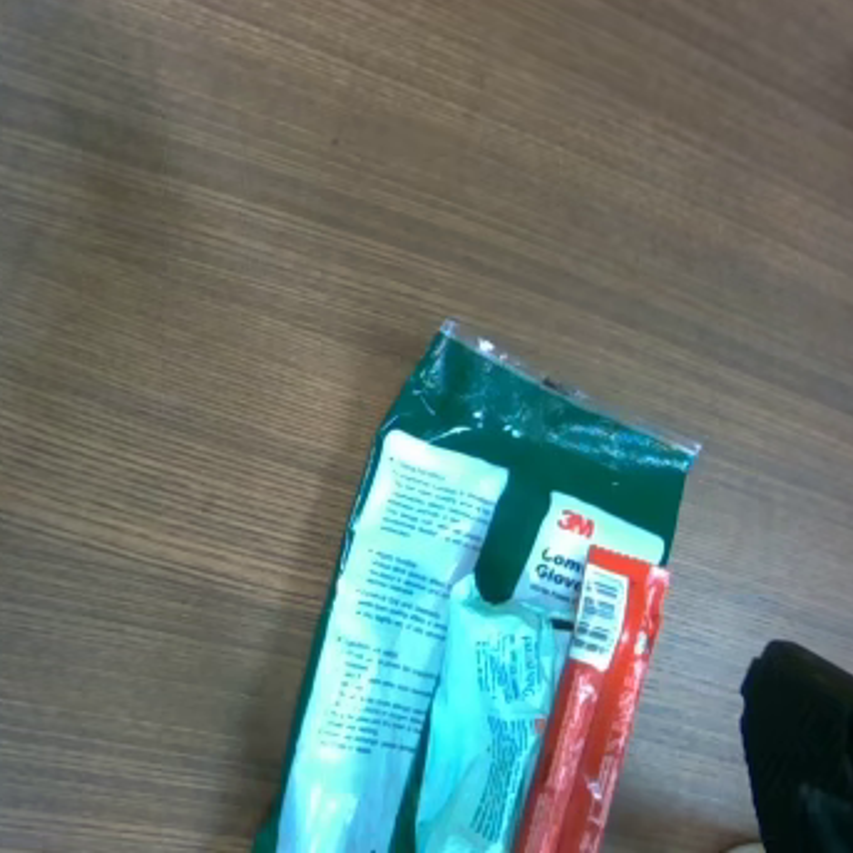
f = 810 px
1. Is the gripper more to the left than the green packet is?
Yes
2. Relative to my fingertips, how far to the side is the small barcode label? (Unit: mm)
Roughly 99mm right.
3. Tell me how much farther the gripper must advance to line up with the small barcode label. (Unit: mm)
154mm forward.
